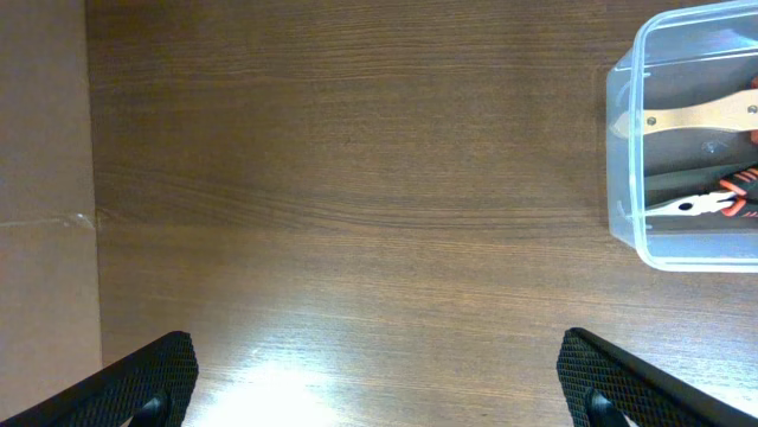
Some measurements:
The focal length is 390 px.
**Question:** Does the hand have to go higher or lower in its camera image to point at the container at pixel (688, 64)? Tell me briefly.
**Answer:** It's up.

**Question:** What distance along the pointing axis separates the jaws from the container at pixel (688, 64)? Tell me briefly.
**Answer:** Roughly 305mm.

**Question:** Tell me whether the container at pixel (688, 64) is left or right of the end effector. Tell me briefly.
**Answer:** right

